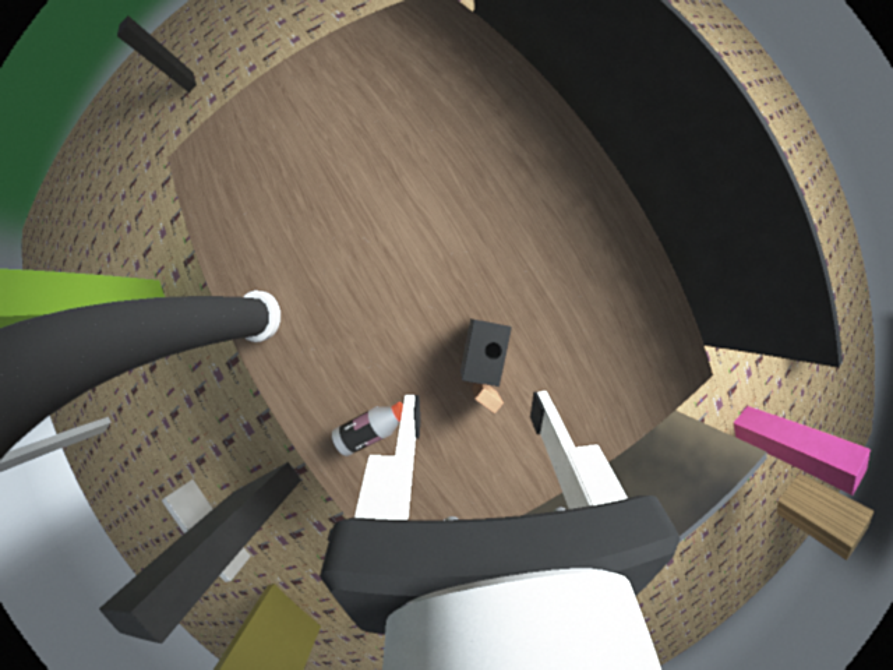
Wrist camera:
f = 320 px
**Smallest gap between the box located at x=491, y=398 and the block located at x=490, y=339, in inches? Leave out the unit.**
0.3

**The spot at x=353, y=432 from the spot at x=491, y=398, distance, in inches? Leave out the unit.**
8.8

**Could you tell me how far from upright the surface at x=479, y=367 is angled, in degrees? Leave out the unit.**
90

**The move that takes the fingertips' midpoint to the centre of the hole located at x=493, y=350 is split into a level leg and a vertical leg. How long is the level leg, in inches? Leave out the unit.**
1.7

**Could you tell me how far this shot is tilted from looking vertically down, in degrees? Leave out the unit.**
4

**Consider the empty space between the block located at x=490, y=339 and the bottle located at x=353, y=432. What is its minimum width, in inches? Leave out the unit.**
4.3

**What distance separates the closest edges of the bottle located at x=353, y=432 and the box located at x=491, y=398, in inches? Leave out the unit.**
4.4

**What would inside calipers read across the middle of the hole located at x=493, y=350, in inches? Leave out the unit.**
1.0

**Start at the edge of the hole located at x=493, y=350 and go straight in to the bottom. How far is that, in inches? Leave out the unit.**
1.0

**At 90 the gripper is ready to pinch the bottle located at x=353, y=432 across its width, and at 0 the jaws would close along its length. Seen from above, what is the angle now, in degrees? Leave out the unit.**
29

